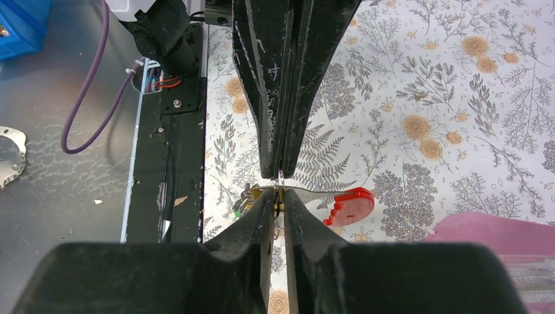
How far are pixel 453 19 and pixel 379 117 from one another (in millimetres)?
233

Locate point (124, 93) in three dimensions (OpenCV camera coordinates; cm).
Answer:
(-29.7, -12.6, 53.5)

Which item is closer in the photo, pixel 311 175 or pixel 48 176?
pixel 311 175

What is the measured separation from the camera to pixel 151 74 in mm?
542

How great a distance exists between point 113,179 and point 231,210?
0.707 feet

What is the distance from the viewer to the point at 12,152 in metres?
0.521

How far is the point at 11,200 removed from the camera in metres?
0.487

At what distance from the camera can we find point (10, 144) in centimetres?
52.8

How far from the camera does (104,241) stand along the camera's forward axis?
0.437 m

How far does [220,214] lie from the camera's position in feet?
1.402

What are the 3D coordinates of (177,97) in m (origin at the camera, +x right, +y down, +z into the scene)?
(-0.184, -0.113, 0.504)

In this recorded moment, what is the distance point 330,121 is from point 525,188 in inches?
11.09

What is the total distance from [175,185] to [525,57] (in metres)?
0.594

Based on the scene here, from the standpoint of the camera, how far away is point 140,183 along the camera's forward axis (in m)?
0.461

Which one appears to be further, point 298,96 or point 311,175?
point 311,175

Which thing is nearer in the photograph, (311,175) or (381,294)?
(381,294)

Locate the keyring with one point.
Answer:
[347,203]

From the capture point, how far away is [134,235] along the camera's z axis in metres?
0.432
